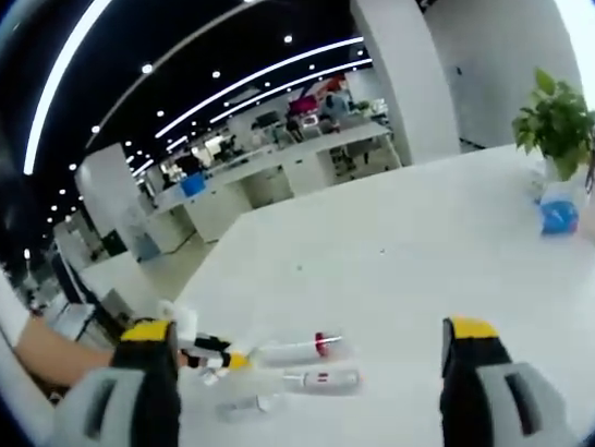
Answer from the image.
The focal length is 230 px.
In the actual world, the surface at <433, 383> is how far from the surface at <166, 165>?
602.9 cm.
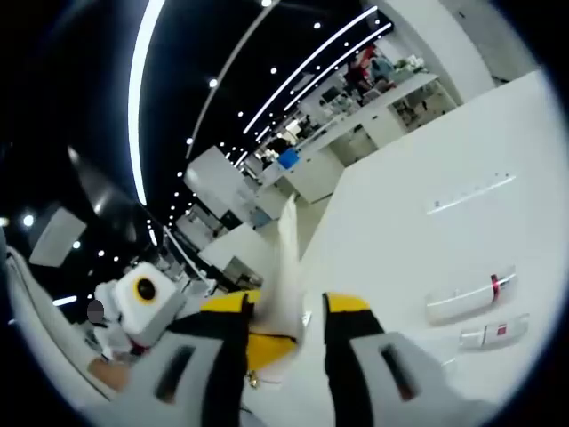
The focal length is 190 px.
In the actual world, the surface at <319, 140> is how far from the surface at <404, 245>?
306.8 cm.
